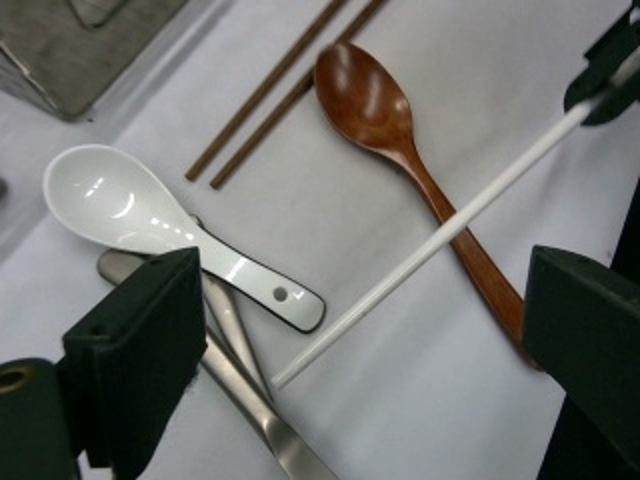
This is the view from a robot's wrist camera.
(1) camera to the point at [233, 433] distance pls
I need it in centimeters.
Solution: Looking through the camera, the point at [233, 433] is about 17.1 centimeters away.
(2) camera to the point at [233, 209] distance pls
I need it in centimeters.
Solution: Looking through the camera, the point at [233, 209] is about 20.8 centimeters away.
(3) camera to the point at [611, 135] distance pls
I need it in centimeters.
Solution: Looking through the camera, the point at [611, 135] is about 22.4 centimeters away.
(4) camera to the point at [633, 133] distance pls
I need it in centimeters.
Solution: Looking through the camera, the point at [633, 133] is about 22.4 centimeters away.
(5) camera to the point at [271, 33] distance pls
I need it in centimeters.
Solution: Looking through the camera, the point at [271, 33] is about 25.1 centimeters away.
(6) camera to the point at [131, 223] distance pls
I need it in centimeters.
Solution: Looking through the camera, the point at [131, 223] is about 19.4 centimeters away.
